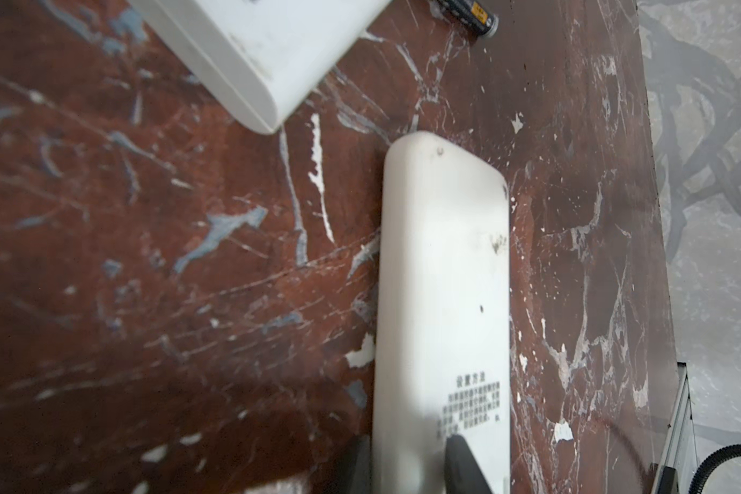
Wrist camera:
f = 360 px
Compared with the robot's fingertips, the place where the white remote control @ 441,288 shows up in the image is higher.
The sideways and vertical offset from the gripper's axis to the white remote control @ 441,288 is 0.01 m right and 0.03 m up.
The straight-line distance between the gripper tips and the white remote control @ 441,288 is 0.04 m.
